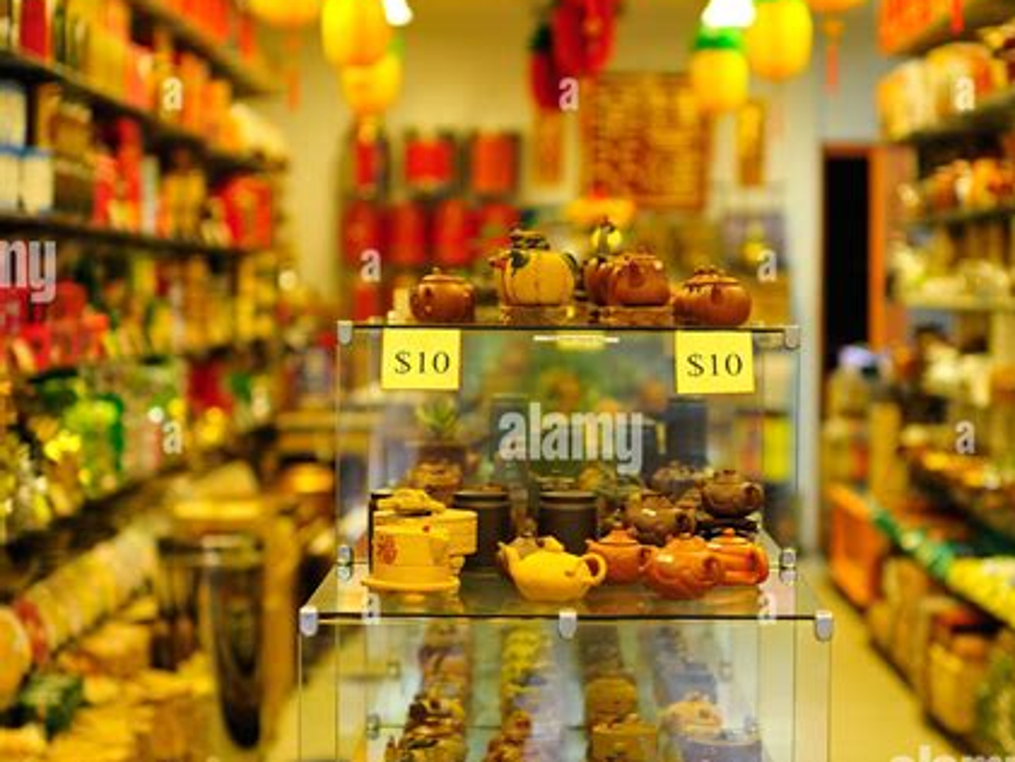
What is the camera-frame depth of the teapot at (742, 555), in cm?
290.6
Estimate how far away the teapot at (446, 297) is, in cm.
305.3
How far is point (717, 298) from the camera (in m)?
3.074
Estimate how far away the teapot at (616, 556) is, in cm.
293.8
